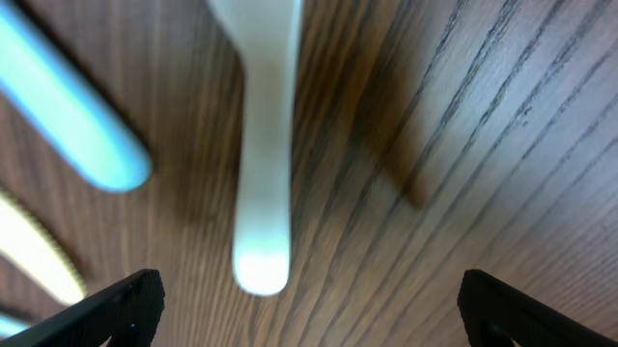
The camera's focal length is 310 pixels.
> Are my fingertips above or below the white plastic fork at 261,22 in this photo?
Below.
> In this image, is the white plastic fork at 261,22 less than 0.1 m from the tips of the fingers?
Yes.
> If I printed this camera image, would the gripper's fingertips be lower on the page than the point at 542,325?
No.
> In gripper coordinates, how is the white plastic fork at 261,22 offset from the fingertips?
0.011 m left / 0.073 m up / 0.013 m forward.
